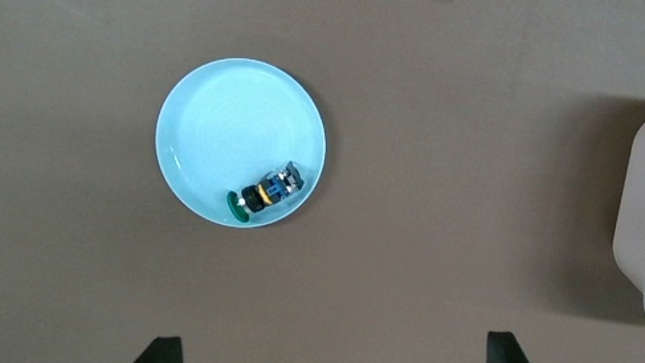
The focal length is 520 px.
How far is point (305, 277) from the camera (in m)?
0.595
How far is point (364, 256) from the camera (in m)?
0.589
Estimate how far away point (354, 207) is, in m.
0.581
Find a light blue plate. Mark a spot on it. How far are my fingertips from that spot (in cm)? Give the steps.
Where the fingertips would meet: pixel (338, 344), depth: about 16.4 cm
Light blue plate: pixel (236, 118), depth: about 56.8 cm
Forward = object depth - fingertip depth = 56.8 - 16.4 = 40.4 cm
Right of the fingertips: about -13.8 cm
Down from the fingertips: about -9.7 cm
Distance = sqrt(forward^2 + right^2 + down^2) = sqrt(40.4^2 + (-13.8)^2 + (-9.7)^2) = 43.8 cm
